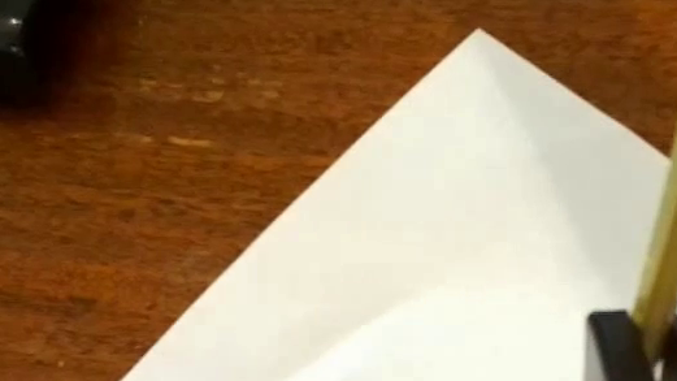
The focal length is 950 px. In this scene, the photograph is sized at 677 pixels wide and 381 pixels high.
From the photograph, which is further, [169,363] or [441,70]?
[441,70]

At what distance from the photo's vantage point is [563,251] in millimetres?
239

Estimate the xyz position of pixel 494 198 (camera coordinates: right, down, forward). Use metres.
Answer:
(0.042, 0.002, 0.252)

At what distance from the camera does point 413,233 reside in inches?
9.88

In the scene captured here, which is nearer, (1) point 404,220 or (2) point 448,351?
(2) point 448,351

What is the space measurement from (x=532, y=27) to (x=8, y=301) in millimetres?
164

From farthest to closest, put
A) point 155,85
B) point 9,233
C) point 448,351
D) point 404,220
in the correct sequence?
1. point 155,85
2. point 9,233
3. point 404,220
4. point 448,351

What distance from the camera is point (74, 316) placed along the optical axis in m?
0.26

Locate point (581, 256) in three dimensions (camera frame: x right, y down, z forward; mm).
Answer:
(62, 17, 237)

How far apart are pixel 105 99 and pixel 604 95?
14.6 cm

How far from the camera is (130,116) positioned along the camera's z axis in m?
0.29

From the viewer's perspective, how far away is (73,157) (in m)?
0.29

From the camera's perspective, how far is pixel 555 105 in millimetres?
264

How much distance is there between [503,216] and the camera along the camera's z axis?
24.8 centimetres

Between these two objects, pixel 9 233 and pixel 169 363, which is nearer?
pixel 169 363

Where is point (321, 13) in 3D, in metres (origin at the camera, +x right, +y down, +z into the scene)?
(-0.004, -0.053, 0.300)

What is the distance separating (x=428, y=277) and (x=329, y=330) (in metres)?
0.03

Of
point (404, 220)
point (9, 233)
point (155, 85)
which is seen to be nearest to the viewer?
point (404, 220)

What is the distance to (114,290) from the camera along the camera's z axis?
0.851ft

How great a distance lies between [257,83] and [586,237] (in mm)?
108

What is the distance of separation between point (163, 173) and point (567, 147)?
0.11 m

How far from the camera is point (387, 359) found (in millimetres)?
233

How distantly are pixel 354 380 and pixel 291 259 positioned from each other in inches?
1.54
